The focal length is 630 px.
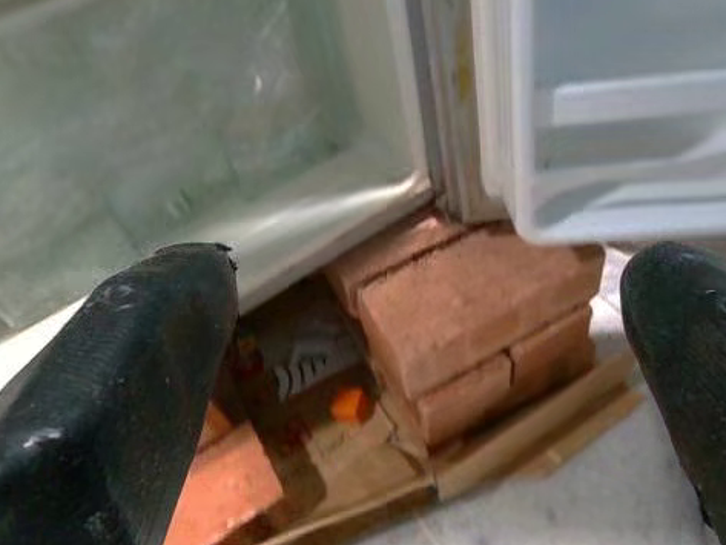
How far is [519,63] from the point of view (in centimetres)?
33.4

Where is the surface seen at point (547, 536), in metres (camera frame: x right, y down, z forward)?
(0.173, 0.246, 0.589)

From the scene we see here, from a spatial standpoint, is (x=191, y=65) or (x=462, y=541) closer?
(x=191, y=65)

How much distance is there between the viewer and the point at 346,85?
0.56m

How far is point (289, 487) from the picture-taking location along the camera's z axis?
25.47 inches

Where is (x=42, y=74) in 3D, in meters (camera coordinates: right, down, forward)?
(-0.213, -0.132, 0.418)

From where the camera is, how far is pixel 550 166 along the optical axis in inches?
15.38

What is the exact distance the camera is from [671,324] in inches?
3.30

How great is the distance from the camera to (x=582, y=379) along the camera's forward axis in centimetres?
60.1

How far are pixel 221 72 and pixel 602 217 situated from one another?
30.7 cm

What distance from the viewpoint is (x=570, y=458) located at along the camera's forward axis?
0.63m

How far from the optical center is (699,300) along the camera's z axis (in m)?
0.08

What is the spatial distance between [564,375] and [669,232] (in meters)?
0.25

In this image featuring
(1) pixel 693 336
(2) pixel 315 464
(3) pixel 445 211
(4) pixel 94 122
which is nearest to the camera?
(1) pixel 693 336

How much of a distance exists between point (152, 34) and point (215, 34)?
47mm

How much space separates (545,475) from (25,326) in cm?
49.3

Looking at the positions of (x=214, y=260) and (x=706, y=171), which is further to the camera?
(x=706, y=171)

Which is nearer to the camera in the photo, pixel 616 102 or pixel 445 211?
pixel 616 102

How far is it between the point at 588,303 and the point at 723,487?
0.53 metres

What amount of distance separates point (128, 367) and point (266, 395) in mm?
675

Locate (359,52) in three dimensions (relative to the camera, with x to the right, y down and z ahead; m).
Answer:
(-0.002, -0.183, 0.510)

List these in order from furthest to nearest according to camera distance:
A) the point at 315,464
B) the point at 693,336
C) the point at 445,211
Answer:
the point at 315,464 > the point at 445,211 > the point at 693,336

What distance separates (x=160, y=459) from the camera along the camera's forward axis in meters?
0.08
